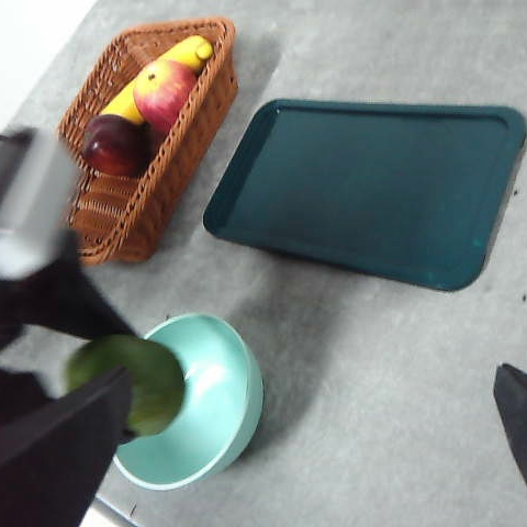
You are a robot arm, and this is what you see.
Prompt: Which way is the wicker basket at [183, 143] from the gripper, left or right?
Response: Left.

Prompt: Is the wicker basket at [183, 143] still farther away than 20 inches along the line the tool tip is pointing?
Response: No.

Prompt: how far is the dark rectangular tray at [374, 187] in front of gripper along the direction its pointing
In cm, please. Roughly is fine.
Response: About 31 centimetres.

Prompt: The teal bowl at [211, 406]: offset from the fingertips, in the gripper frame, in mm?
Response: Left 81 millimetres, down 176 millimetres, forward 220 millimetres.

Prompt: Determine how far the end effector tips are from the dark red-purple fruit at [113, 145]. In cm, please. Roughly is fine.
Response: About 45 centimetres.

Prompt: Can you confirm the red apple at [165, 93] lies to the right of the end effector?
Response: No.

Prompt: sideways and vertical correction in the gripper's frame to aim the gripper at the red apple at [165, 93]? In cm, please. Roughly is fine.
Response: Left 15 centimetres, up 5 centimetres.

